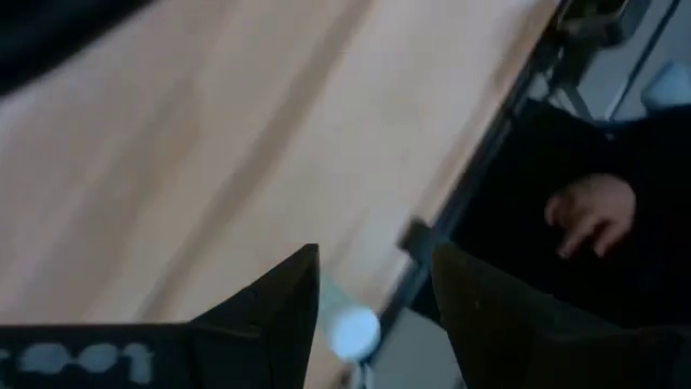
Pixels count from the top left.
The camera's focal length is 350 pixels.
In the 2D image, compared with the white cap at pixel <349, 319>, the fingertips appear higher.
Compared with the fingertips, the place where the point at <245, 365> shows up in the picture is lower.
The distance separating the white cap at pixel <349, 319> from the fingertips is 8.4 centimeters.
